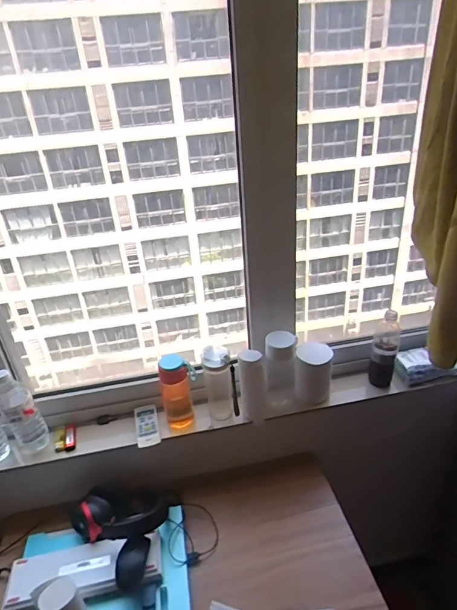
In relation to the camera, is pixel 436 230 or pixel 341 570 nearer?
pixel 436 230

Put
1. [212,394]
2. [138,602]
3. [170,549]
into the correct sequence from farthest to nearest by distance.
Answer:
1. [212,394]
2. [170,549]
3. [138,602]

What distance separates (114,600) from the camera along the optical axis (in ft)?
2.67

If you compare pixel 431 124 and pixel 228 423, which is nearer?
pixel 431 124

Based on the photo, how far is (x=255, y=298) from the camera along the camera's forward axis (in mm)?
1002

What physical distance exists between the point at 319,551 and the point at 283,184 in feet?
2.67

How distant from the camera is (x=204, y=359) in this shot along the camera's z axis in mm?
972

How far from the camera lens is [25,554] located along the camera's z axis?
920mm

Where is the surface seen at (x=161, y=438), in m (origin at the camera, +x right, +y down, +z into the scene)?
(-0.167, 0.331, 1.025)

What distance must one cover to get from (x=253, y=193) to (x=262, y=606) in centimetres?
85.4

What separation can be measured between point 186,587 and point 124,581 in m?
0.13

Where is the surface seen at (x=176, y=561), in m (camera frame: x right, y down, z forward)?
(-0.113, 0.553, 0.892)

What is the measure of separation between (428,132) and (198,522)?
0.93 m

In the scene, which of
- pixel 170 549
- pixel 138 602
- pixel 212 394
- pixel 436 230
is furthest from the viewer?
pixel 212 394

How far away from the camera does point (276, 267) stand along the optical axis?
0.97 metres

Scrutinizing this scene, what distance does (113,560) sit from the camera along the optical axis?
0.85 metres

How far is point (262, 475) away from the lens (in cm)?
111.8

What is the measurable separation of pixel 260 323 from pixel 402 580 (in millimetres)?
1102

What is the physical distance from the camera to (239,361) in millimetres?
1025

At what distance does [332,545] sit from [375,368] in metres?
0.45

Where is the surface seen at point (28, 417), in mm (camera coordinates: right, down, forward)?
(-467, 263, 964)

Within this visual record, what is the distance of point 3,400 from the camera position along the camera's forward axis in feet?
3.04

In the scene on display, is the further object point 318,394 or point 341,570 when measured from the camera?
point 318,394
